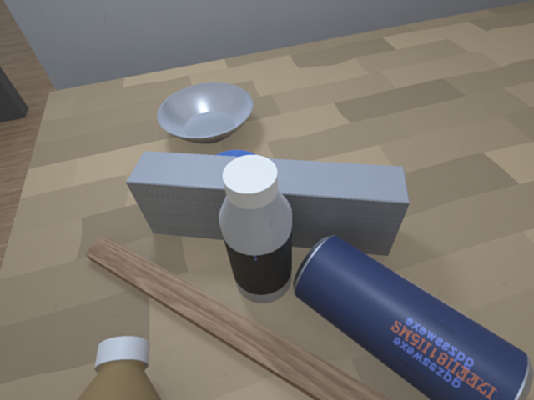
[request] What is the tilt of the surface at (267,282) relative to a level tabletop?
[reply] 90°
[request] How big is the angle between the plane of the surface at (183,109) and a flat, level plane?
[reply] 46°
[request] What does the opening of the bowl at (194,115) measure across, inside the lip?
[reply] 10.3 centimetres
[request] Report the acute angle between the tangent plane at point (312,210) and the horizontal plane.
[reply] 90°
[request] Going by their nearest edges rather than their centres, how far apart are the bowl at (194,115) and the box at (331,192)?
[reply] 6.2 centimetres
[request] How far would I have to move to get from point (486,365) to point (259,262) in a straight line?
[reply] 13.2 centimetres
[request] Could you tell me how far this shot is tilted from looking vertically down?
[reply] 41°
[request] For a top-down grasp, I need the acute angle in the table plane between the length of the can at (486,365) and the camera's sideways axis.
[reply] 41°
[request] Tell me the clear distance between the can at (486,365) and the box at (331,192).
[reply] 0.9 centimetres
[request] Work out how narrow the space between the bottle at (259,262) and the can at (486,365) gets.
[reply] 0.8 centimetres
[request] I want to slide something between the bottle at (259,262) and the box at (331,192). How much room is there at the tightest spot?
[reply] 0.8 centimetres
